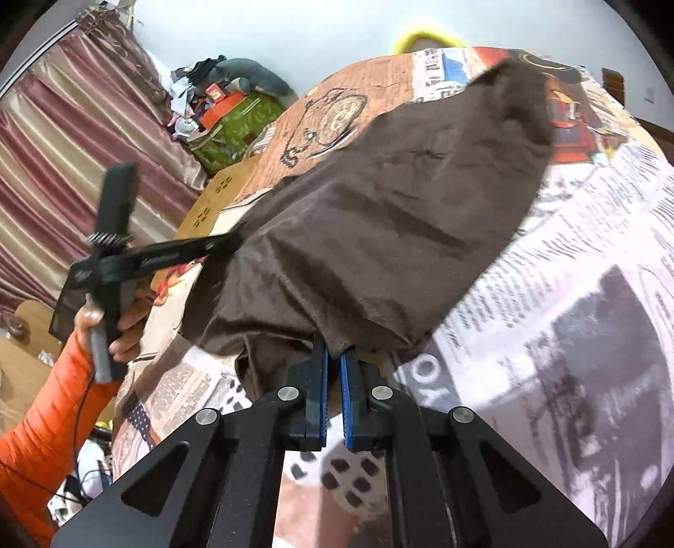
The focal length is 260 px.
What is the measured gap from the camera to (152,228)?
1365mm

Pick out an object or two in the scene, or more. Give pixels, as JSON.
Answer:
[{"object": "newspaper-print bedsheet", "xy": [569, 274]}]

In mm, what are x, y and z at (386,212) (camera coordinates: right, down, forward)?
(35, -42, 152)

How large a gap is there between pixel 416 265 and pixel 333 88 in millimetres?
571

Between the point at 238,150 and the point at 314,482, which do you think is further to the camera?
the point at 238,150

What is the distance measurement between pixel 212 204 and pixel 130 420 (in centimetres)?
66.6

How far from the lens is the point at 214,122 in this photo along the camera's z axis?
118.3cm

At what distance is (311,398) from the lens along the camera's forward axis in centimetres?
8.0

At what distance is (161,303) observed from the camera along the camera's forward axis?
37.9cm

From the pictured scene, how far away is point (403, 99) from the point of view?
0.350 meters

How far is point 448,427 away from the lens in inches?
2.44

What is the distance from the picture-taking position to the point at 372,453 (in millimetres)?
102

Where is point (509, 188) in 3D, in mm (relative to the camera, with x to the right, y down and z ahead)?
(113, -58, 126)

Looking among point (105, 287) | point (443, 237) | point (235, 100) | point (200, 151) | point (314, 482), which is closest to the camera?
point (314, 482)

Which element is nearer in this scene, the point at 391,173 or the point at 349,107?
the point at 391,173

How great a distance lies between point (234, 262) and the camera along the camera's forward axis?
0.716 feet

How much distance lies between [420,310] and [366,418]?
0.236 feet

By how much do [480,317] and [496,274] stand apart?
25 mm
